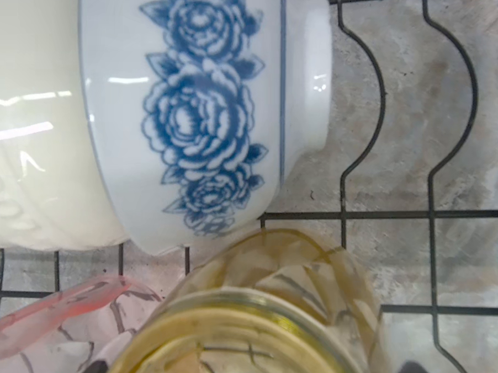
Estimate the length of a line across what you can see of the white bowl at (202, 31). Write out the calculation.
Physical size ≈ 6.5 cm
Edges: (80, 61), (330, 57)
Size in the image = sqrt((330 - 80)^2 + (61 - 57)^2) = 250 px
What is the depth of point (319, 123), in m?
0.113
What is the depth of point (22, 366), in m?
0.110
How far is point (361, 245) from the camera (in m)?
0.179
